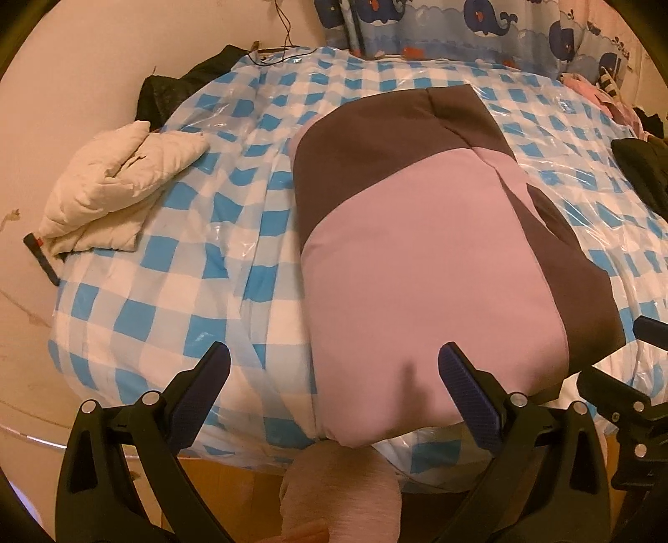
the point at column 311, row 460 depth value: 8.3 in
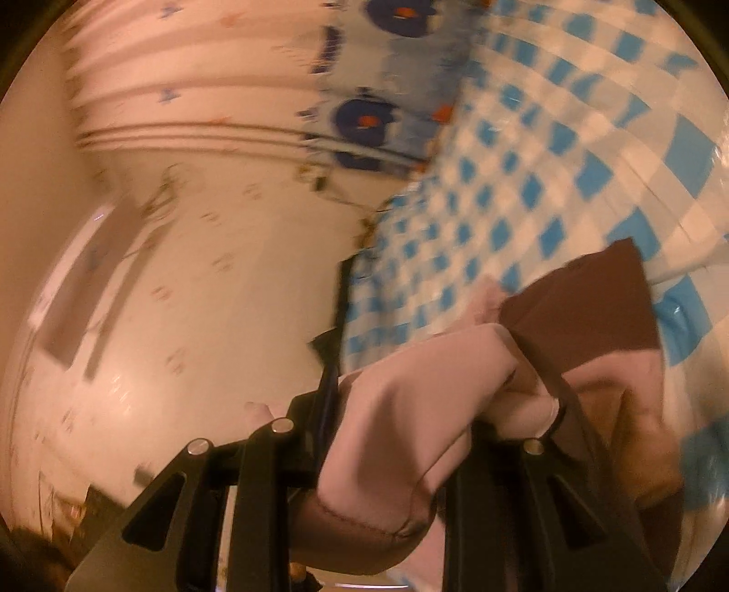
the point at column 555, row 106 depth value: 11.0 in
